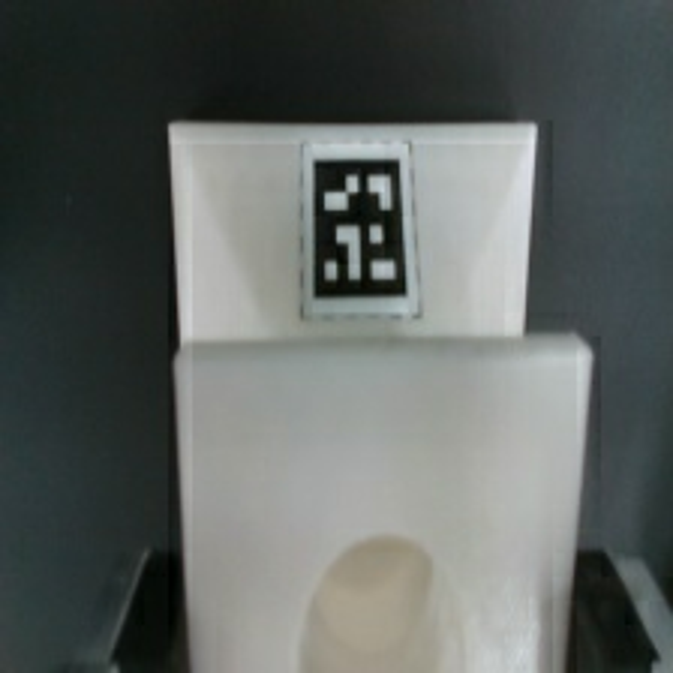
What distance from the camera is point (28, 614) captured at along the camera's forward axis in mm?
136

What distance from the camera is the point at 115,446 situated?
0.427 feet

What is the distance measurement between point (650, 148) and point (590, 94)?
0.063ft

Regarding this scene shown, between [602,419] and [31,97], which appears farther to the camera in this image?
[602,419]

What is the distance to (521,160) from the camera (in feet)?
0.392

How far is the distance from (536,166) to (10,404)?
144mm

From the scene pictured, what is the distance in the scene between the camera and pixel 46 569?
135mm

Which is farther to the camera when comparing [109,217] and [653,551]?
[653,551]

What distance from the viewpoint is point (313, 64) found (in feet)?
0.388

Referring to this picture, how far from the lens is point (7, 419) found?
12.7cm

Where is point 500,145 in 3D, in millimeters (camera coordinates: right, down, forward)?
(39, -26, 118)

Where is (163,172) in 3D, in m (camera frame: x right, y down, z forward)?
(-0.045, -0.023, 0.120)

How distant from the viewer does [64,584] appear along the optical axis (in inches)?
5.34

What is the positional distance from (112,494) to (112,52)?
2.60 inches

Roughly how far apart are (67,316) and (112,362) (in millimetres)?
13

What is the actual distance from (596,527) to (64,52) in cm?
16.1

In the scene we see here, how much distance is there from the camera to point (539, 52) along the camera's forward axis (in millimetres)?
121

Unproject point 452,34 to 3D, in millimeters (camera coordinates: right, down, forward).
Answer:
(28, -42, 119)

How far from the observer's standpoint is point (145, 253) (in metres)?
0.123

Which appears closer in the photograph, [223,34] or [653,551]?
[223,34]
